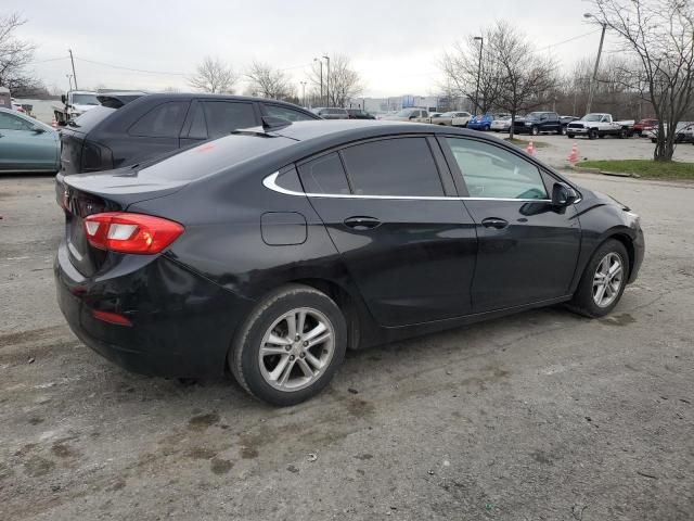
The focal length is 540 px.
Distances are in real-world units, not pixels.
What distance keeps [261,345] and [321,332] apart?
1.20 ft

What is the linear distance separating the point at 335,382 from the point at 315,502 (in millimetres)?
1087

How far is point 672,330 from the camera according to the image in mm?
4355

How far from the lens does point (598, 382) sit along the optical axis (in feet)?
11.3

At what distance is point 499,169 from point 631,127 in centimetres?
4562

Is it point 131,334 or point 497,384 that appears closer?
point 131,334

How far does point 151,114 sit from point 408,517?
5.27 m

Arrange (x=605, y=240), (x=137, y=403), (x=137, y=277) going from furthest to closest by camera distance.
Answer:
(x=605, y=240) → (x=137, y=403) → (x=137, y=277)

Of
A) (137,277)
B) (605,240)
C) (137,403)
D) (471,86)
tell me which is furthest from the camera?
(471,86)

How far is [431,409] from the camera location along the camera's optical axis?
307cm

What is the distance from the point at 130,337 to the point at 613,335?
11.6ft

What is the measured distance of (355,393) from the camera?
10.6 feet

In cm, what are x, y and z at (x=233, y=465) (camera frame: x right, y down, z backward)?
(-53, 96, -254)

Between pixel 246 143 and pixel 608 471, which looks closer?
pixel 608 471

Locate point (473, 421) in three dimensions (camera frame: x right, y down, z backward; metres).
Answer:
(0.69, 0.88, -2.96)

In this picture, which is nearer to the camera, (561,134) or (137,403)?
(137,403)

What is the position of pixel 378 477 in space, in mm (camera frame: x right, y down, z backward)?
(146, 991, -2479)

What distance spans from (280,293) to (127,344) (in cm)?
78

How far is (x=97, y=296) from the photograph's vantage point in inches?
104

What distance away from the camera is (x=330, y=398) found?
125 inches

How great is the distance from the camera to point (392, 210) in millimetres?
3227

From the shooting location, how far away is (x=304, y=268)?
2883 millimetres

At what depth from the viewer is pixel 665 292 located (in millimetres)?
5309
